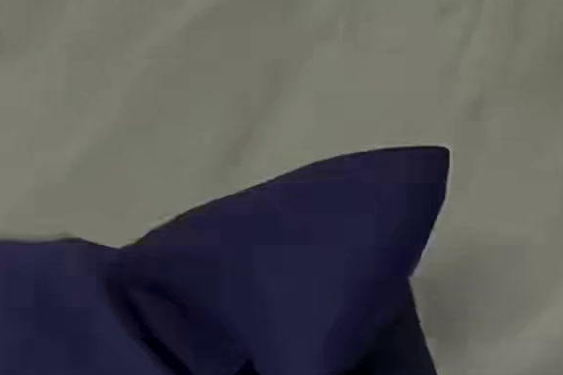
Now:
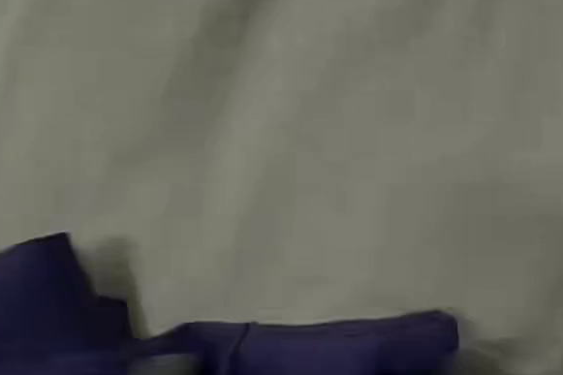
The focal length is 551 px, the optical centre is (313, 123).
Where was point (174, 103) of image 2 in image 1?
[533, 275]
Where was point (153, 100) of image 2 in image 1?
[520, 272]
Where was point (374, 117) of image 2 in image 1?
out of view
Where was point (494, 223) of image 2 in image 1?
out of view
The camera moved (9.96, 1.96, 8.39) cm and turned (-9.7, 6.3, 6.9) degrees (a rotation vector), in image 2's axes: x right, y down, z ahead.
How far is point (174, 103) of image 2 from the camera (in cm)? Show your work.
Match in image 1: (533, 275)
Lens distortion: too large to triangulate
Estimated depth ≈ 12.8 cm
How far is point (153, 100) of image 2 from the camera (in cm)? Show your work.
Match in image 1: (520, 272)
Lens distortion: too large to triangulate
Estimated depth ≈ 12.8 cm
